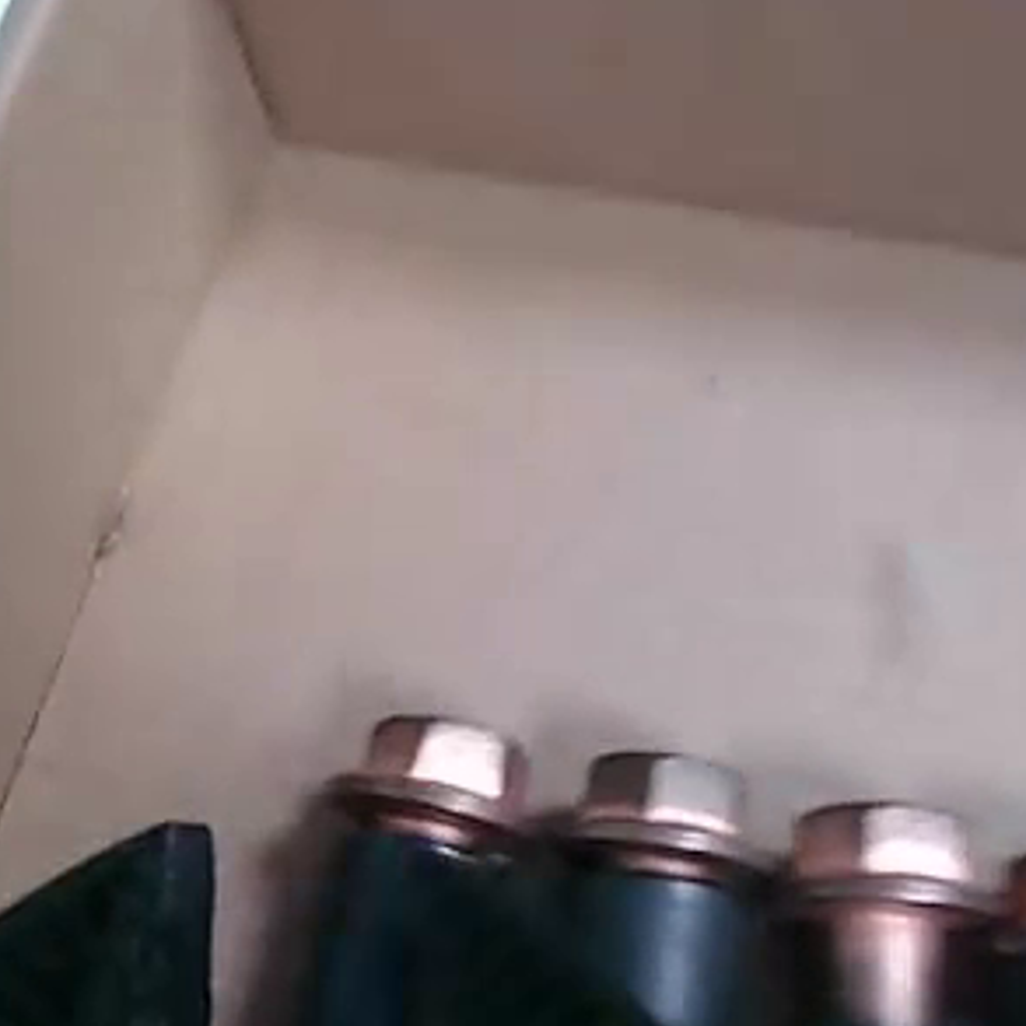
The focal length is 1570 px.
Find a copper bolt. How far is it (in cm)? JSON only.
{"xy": [887, 880], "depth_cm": 13.8}
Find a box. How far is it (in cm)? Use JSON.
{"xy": [590, 285], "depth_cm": 18.2}
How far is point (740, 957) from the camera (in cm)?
14.2
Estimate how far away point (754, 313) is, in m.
0.177
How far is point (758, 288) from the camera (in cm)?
17.8
